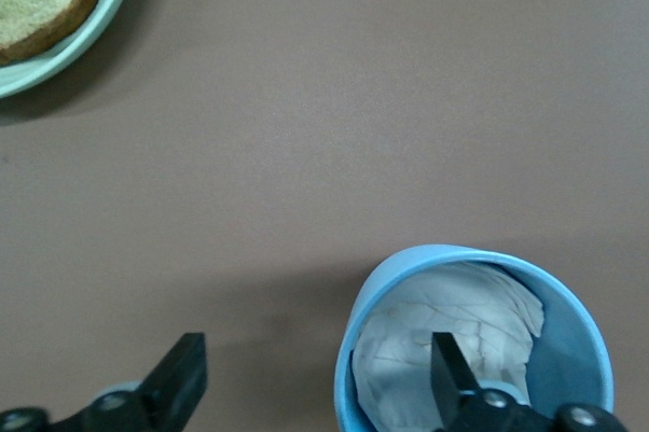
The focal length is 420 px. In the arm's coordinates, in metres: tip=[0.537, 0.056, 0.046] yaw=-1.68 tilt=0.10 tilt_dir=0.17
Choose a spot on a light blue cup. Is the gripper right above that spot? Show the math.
Light blue cup: at (570, 370)
Where the gripper would land: (328, 306)
Error right in the image ~ 0.084 m
Error up in the image ~ 0.002 m
Image right, in the arm's axes = (cos(yaw), sin(yaw)) = (cos(-1.68), sin(-1.68)) = (-0.109, -0.994)
Image up, in the arm's axes = (-sin(yaw), cos(yaw)) = (0.994, -0.109)
Move = error right * image right + error up * image up = 0.084 * (-0.109, -0.994) + 0.002 * (0.994, -0.109) = (-0.007, -0.084) m
New position = tip + move = (0.537, 0.056) + (-0.007, -0.084) = (0.530, -0.028) m
Length of the move = sqrt((-0.007)**2 + (-0.084)**2) = 0.084 m
Lined up (within 0.02 m)? 0.084 >= 0.02, so no
